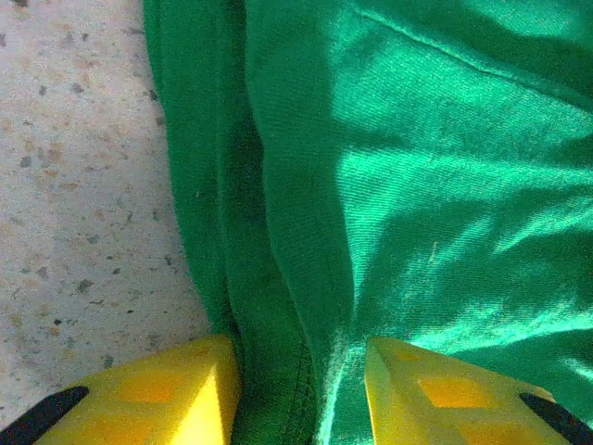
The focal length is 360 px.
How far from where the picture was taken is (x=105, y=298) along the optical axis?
79 mm

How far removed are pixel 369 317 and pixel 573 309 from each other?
0.259 feet

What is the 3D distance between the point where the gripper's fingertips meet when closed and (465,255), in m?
0.057

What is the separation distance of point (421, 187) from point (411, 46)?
39mm

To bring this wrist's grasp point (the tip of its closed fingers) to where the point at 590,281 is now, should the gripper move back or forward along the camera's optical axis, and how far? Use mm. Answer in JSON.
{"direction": "forward", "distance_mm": 33}

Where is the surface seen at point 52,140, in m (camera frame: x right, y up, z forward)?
(-0.049, 0.016, 0.072)

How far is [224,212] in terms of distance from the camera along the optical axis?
8.1 cm

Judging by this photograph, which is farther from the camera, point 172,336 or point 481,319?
point 481,319

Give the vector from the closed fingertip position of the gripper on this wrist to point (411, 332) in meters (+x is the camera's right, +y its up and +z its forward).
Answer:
(0.032, 0.003, 0.010)

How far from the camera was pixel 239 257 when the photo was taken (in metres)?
0.081

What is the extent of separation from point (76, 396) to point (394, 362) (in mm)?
59

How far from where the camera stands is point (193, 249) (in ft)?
0.270

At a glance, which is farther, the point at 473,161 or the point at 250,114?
the point at 473,161

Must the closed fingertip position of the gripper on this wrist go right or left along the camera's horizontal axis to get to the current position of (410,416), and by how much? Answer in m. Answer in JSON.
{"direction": "right", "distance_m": 0.017}

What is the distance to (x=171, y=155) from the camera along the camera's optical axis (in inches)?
3.14

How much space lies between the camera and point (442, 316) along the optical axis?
105 millimetres

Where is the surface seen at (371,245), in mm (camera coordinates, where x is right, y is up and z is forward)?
(21, -6, 99)

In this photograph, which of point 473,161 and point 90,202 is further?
point 473,161

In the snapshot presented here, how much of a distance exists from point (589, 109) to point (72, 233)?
0.509ft

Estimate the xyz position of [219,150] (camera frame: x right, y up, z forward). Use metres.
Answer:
(-0.017, 0.016, 0.079)

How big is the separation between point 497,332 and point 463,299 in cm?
1.8

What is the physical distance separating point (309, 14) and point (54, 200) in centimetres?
6.8

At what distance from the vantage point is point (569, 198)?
0.118 metres

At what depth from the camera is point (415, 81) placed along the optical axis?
0.100 m

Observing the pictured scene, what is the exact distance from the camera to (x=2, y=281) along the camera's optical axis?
7.1cm
